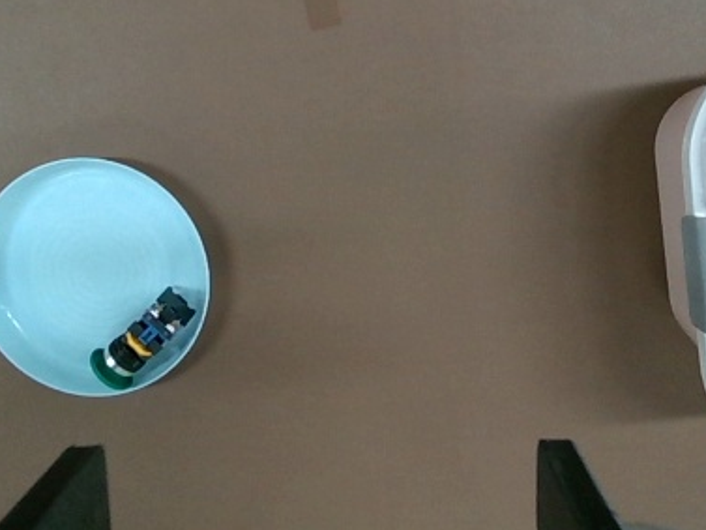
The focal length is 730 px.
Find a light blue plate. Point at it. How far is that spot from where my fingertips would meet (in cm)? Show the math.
Where the fingertips would meet: pixel (327, 454), depth ≈ 16.4 cm
Light blue plate: pixel (87, 238), depth ≈ 56.2 cm
Ahead = object depth - fingertip depth = 56.2 - 16.4 = 39.8 cm
Right of the fingertips ≈ -21.1 cm
Down from the fingertips ≈ -1.7 cm
Total distance = √(ahead² + right² + down²) = √(39.8² + (-21.1)² + (-1.7)²) = 45.1 cm
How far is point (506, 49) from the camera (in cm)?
53.4
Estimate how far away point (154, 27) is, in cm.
54.5
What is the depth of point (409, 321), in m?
0.559
